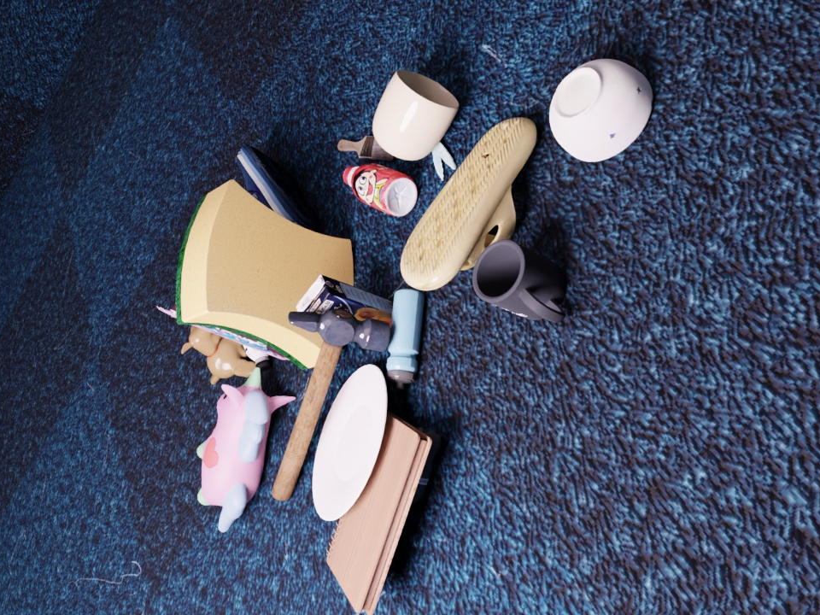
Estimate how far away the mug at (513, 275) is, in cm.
86.0
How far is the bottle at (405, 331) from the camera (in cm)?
101.6
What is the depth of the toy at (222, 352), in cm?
131.8
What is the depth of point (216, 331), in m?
1.171
